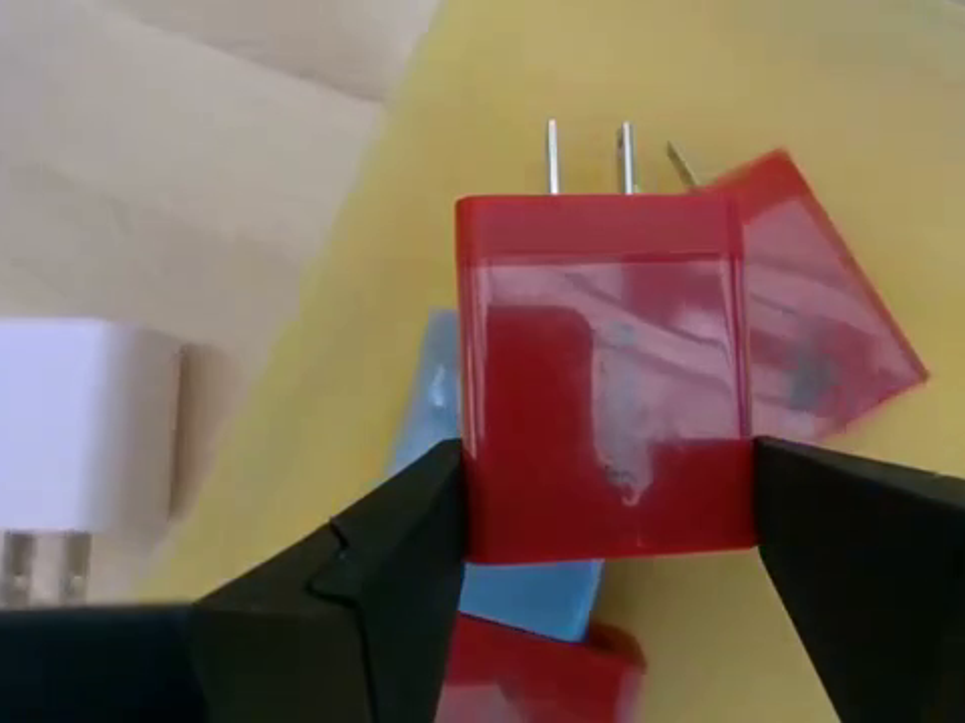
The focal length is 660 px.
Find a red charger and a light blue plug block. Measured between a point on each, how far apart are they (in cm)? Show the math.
Red charger: at (600, 274), depth: about 9.8 cm
Light blue plug block: at (537, 599), depth: about 11.8 cm
Gap in the image plane: about 5.7 cm
Depth gap = 11.8 - 9.8 = 2.0 cm
Total distance = sqrt(gap in the image plane^2 + depth gap^2) = sqrt(5.7^2 + 2.0^2) = 6.0 cm
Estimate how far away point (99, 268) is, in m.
0.161
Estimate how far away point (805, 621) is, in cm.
8.7
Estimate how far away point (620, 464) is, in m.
0.095
